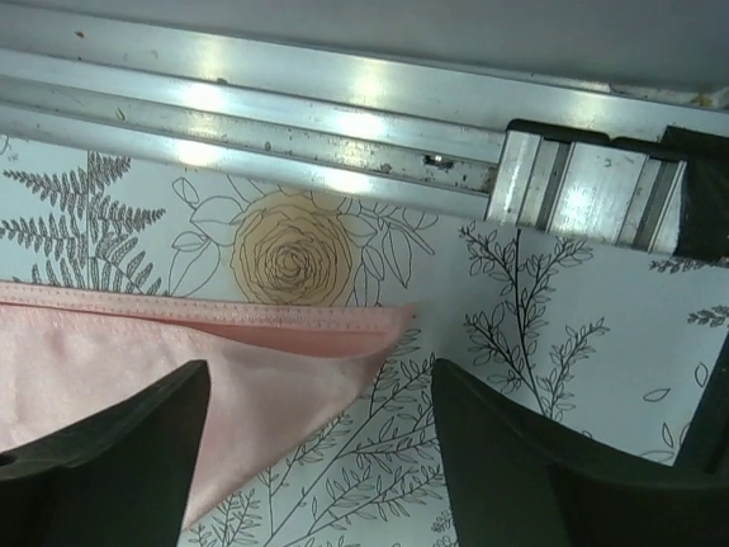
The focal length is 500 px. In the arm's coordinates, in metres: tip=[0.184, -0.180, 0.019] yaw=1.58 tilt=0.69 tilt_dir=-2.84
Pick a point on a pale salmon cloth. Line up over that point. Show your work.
Pale salmon cloth: at (20, 361)
Going straight down, the gripper lands at: (324, 365)
Gap right in the picture ≈ -0.120 m
Gap up in the picture ≈ -0.009 m
Picture right, in the arm's axes = (cos(yaw), sin(yaw)) = (cos(1.58), sin(1.58)) = (-0.009, 1.000)
Picture up, in the arm's axes = (-sin(yaw), cos(yaw)) = (-1.000, -0.009)
Move = gap right × picture right + gap up × picture up = -0.120 × (-0.009, 1.000) + (-0.009) × (-1.000, -0.009) = (0.010, -0.120) m
New position = tip + move = (0.184, -0.180) + (0.010, -0.120) = (0.194, -0.300) m
Length of the move = √(0.010² + (-0.120)²) = 0.120 m
Lined up to begin with (within 0.02 m)? 0.120 ≥ 0.02, so no
